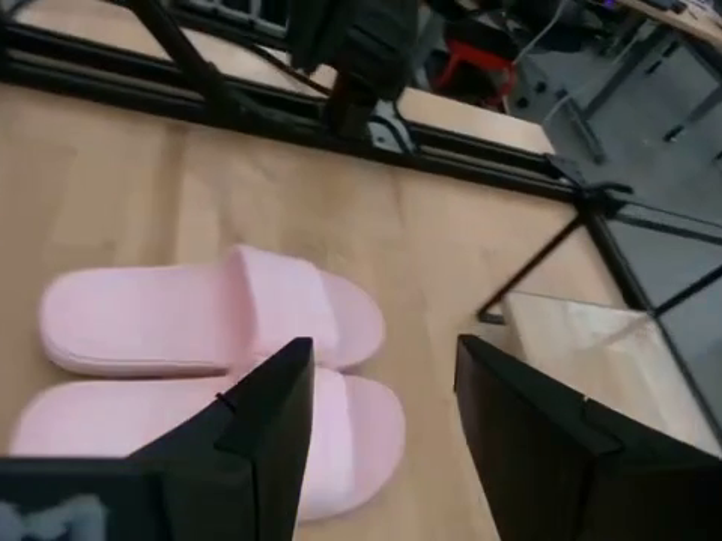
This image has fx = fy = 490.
Would a leftward swipe starting at the pink slide at [142, 322], as seen by the camera, head toward the strap at [292, 313]? Return JSON.
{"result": "no"}
Turning the picture a quarter turn counterclockwise, is the pink slide at [142, 322] then above or below the strap at [292, 313]? Return JSON.
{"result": "below"}
